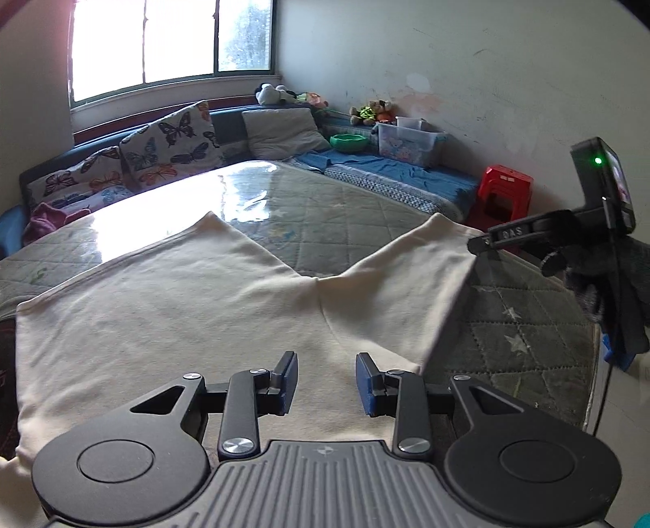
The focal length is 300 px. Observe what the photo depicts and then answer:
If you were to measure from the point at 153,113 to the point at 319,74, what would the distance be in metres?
1.48

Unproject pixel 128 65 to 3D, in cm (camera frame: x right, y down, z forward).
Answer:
(-164.3, -182.0, 156.6)

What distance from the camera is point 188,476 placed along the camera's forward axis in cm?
4.7

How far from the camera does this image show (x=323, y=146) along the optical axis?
2.01 m

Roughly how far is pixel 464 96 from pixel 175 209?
6.474 feet

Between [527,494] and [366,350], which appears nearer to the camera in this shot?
[527,494]

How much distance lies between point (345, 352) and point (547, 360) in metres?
0.17

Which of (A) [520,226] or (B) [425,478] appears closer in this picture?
(B) [425,478]

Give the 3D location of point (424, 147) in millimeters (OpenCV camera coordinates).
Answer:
(620, -881, 1707)

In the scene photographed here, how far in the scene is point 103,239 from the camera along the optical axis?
333mm

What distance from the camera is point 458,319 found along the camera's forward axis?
0.24 metres

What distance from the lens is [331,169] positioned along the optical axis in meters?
1.67

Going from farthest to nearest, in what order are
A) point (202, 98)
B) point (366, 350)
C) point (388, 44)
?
point (202, 98) → point (388, 44) → point (366, 350)

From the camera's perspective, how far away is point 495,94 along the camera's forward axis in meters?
1.40

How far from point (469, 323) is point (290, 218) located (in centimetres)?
25.0

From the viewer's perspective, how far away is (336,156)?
73.36 inches

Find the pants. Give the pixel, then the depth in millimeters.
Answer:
(171, 301), 232 millimeters

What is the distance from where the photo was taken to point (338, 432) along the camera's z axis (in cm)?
15.1

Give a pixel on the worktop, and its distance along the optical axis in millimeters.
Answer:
(366, 203), 426 millimeters
